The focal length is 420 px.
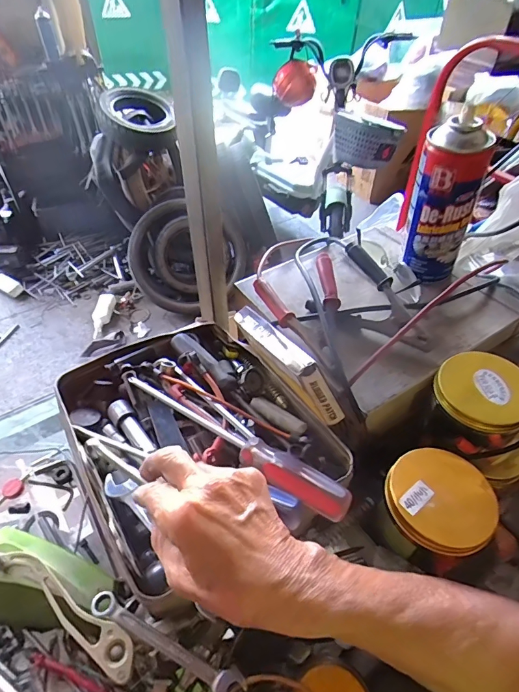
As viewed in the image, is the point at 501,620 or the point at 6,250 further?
the point at 6,250

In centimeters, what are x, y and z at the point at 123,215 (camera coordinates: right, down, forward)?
(-72.4, -69.2, 223.2)

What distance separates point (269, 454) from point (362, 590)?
11.5 cm

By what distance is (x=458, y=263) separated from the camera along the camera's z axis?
0.662m

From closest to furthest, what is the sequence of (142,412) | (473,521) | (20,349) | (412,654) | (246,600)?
(246,600)
(412,654)
(473,521)
(142,412)
(20,349)

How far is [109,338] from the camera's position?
193.2 cm

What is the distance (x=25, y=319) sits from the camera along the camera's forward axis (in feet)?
6.810

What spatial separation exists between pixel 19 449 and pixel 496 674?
1.443 feet

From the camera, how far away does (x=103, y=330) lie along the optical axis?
204.4 centimetres

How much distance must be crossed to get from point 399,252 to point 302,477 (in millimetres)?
342

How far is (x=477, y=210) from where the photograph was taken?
991mm

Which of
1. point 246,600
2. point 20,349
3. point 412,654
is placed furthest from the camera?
point 20,349

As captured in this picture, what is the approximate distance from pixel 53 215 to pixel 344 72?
1.816 meters

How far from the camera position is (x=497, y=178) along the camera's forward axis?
0.913m

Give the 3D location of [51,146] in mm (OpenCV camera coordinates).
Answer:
(-1126, -1081, 2271)

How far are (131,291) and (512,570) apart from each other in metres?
2.085

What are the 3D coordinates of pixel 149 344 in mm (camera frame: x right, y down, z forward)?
(-121, -2, 463)

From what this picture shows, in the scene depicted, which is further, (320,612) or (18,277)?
(18,277)

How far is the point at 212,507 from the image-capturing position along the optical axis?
25.3 cm

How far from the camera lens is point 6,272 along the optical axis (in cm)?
231.5

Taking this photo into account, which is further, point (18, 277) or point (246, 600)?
point (18, 277)

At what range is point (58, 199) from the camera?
2.452m

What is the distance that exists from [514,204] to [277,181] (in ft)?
7.494
